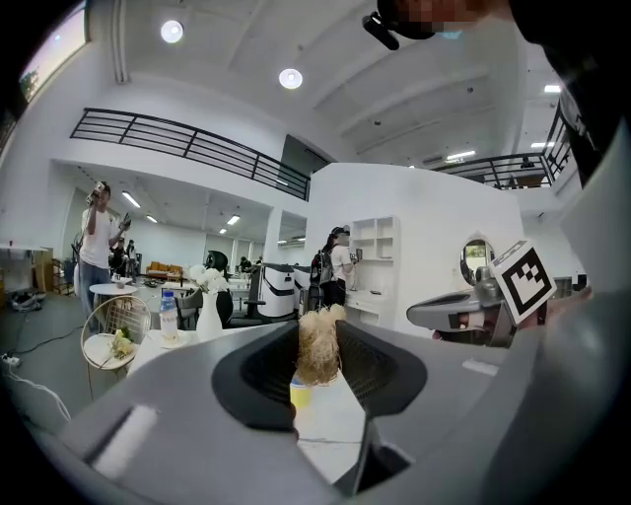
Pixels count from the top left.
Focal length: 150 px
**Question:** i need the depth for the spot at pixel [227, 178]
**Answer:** 99.6 inches.

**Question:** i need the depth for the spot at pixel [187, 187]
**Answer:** 100.8 inches.

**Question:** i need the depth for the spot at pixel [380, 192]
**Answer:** 94.4 inches.

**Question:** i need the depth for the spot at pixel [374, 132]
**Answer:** 180.4 inches.

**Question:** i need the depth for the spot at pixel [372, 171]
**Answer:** 101.4 inches.

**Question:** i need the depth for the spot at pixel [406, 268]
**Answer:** 75.5 inches.

